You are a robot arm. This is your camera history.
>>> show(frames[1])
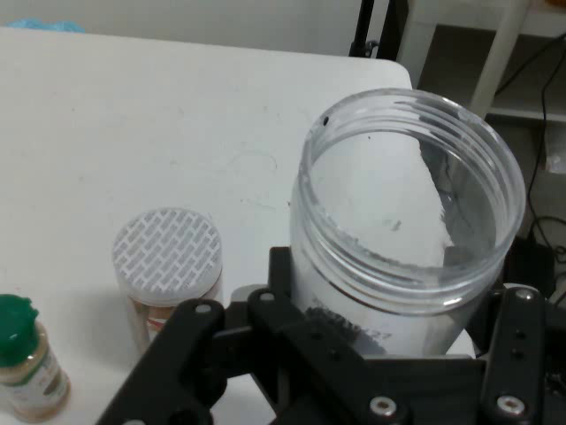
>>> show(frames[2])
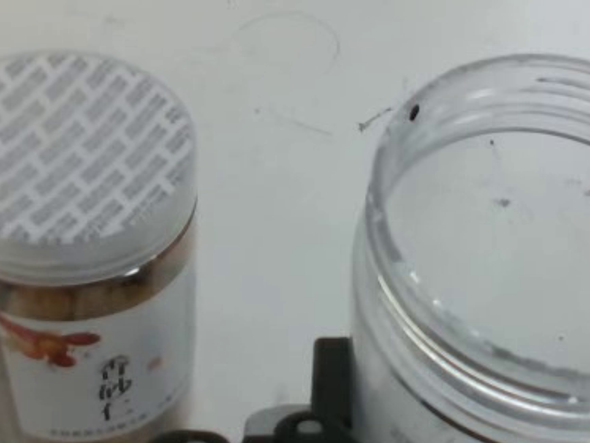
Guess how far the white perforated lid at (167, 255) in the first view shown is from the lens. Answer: 31.7 cm
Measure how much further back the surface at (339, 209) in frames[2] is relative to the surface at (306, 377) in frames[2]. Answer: 5.4 cm
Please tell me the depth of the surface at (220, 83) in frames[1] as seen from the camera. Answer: 62.6 cm
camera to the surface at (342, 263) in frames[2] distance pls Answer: 36.3 cm
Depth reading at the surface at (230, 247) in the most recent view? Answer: 36.3 cm
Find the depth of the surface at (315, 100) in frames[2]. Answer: 42.3 cm
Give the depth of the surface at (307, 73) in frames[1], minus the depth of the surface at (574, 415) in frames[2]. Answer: 50.8 cm
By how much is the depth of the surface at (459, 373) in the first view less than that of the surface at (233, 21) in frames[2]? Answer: 33.8 cm
